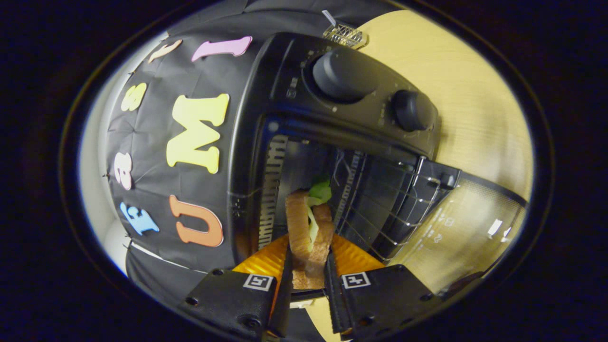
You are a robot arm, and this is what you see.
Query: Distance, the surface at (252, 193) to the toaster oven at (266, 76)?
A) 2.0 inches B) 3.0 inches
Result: B
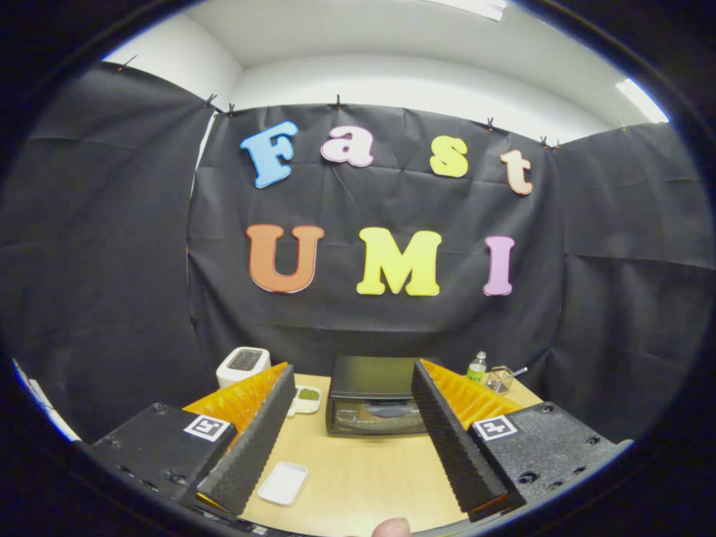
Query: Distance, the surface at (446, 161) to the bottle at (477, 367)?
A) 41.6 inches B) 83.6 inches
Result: A
